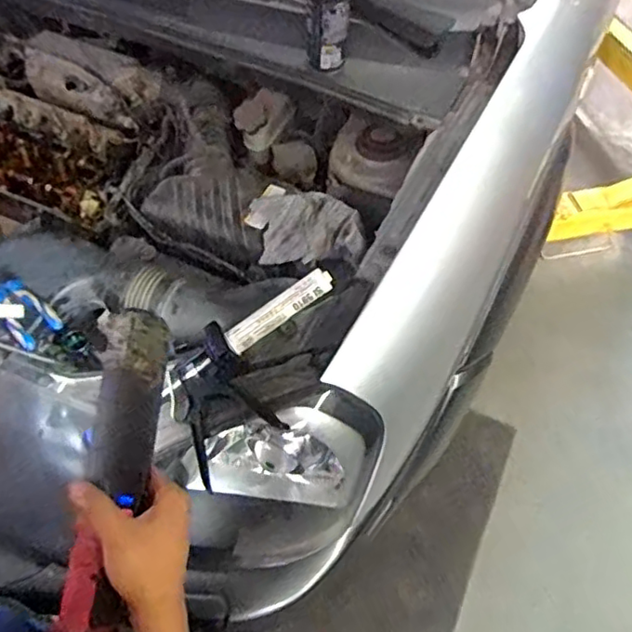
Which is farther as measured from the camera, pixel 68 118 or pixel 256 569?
pixel 68 118

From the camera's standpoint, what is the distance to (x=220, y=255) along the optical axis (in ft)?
3.402

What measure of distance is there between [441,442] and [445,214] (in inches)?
16.82

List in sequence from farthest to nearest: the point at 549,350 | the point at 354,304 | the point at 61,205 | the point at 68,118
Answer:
the point at 549,350, the point at 68,118, the point at 61,205, the point at 354,304

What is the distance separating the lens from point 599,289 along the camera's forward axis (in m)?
2.167

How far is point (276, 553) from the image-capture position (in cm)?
84.8

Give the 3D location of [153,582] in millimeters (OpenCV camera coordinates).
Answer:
(-139, 229, 533)

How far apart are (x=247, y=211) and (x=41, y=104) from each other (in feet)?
2.166

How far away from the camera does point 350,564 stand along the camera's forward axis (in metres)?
1.581

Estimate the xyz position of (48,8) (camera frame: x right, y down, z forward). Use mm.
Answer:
(-549, -632, 1283)

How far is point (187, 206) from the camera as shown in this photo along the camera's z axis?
41.15 inches

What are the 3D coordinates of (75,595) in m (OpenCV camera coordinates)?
(-0.203, 0.236, 0.526)

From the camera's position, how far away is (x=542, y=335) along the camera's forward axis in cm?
211.9

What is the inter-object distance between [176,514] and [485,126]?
70.4 centimetres

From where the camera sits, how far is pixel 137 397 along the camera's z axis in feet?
1.936

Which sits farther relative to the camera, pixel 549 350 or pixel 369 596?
pixel 549 350

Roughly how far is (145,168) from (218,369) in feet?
1.906

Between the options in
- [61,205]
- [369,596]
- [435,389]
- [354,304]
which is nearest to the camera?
[354,304]

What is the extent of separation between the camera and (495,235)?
100.5 centimetres

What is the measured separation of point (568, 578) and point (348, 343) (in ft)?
4.939

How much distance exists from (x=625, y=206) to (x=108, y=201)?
159.4 centimetres

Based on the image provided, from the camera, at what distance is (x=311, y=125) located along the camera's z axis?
3.812ft

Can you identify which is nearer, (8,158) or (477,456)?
(8,158)
